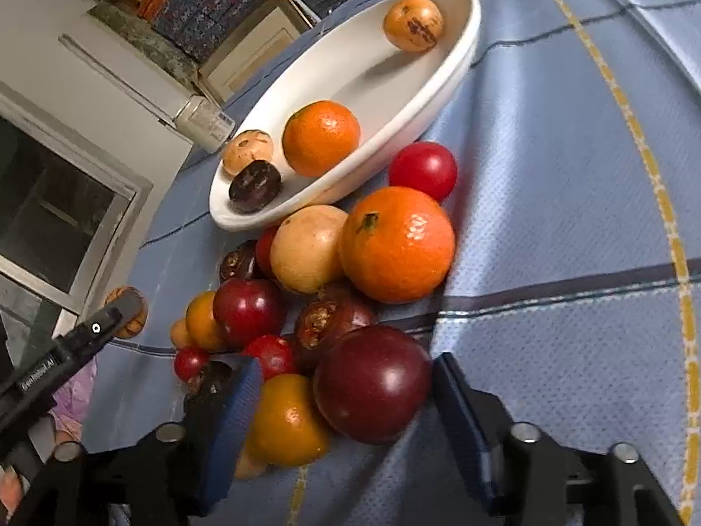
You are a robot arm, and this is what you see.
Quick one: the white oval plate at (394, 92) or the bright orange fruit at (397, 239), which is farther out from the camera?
The white oval plate.
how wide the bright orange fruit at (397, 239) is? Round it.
Around 4 centimetres.
